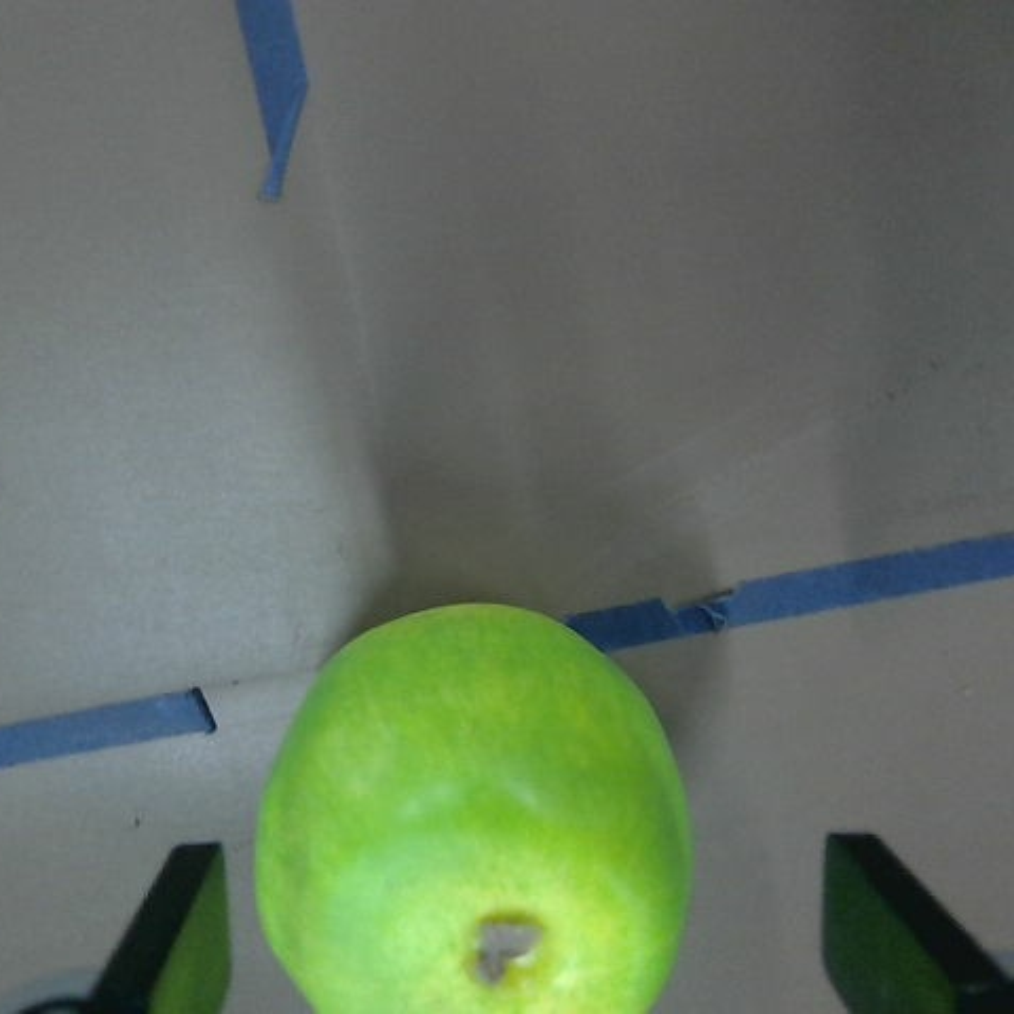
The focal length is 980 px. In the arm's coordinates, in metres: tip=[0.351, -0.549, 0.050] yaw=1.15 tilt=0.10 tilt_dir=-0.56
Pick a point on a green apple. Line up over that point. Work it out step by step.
Green apple: pixel (472, 846)
Where the gripper would land: (518, 863)
Offset right in the image ~ -0.008 m
Offset up in the image ~ 0.008 m
Image right, in the arm's axes = (cos(yaw), sin(yaw)) = (cos(1.15), sin(1.15)) = (0.408, 0.913)
Image up, in the arm's axes = (-sin(yaw), cos(yaw)) = (-0.913, 0.408)
Move = offset right * image right + offset up * image up = -0.008 * (0.408, 0.913) + 0.008 * (-0.913, 0.408) = (-0.011, -0.004) m
Target = tip + move = (0.351, -0.549) + (-0.011, -0.004) = (0.340, -0.553) m
Distance to move = sqrt((-0.011)**2 + (-0.004)**2) = 0.012 m
Lined up before moving (within 0.02 m)? 0.012 < 0.02, so yes
